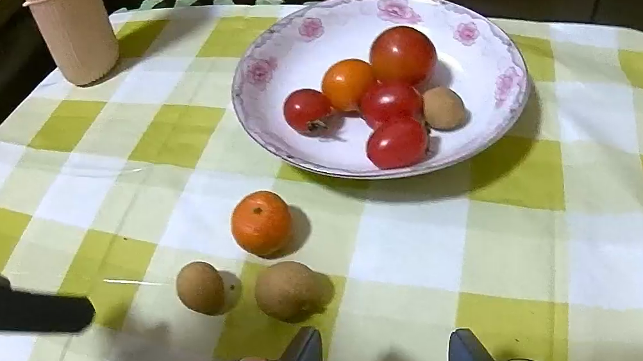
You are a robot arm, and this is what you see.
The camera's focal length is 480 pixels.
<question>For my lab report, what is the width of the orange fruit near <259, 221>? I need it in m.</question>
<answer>0.032 metres</answer>
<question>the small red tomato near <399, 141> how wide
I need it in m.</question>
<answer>0.034 metres</answer>
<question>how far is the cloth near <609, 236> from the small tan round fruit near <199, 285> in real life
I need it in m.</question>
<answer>0.215 metres</answer>
